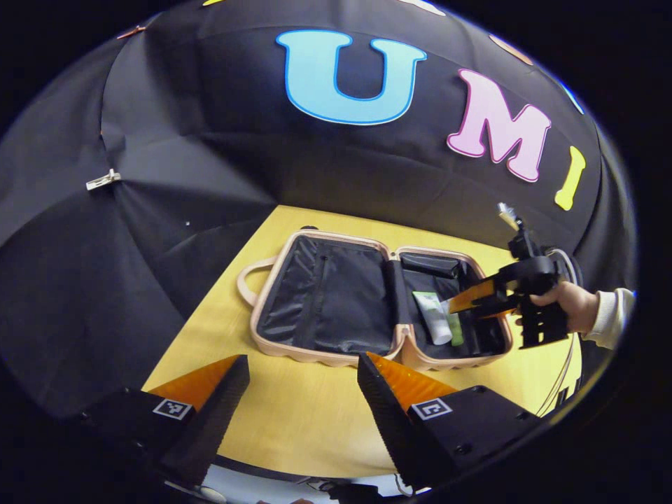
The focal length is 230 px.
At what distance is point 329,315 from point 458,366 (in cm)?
26.3

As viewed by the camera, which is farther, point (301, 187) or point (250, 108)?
point (301, 187)

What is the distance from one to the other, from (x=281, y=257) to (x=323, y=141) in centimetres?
34.0

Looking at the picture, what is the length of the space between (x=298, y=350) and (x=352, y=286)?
0.174 metres

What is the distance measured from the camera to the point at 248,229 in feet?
2.254

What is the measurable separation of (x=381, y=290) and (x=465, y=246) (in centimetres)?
47.5

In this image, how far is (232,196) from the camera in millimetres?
612

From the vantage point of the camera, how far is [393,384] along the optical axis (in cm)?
10.0

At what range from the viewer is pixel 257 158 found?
1.764ft

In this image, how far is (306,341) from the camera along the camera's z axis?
1.013 feet

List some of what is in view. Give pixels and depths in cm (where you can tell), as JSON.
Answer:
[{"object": "small metal clip", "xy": [103, 180]}, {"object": "pink suitcase", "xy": [326, 355], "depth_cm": 28.9}, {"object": "suitcase handle", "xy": [246, 280]}, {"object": "yellow table", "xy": [290, 414], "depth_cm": 23.7}]

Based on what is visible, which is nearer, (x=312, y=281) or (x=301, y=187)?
(x=312, y=281)

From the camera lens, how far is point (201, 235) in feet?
1.985

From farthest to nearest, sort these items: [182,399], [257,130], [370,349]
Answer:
[257,130] → [370,349] → [182,399]

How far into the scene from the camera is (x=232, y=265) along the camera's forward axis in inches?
18.39

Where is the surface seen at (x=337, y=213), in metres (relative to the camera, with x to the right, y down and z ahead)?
(0.005, -0.137, 0.690)

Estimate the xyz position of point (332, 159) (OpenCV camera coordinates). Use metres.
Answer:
(-0.003, -0.271, 0.533)

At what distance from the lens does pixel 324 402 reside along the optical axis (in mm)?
261
